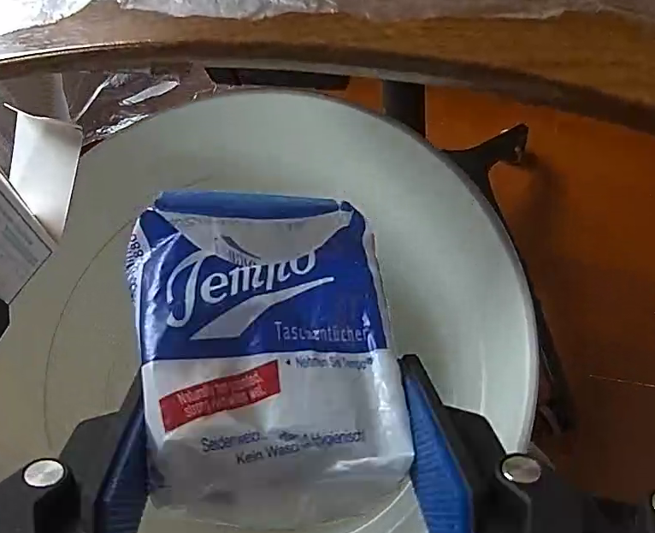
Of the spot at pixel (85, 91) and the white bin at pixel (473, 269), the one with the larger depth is the spot at pixel (85, 91).
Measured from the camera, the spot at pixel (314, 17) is fourteen centimetres away.
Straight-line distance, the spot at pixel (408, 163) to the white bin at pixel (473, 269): six centimetres.
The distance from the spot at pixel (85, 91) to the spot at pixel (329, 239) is sixty-six centimetres.
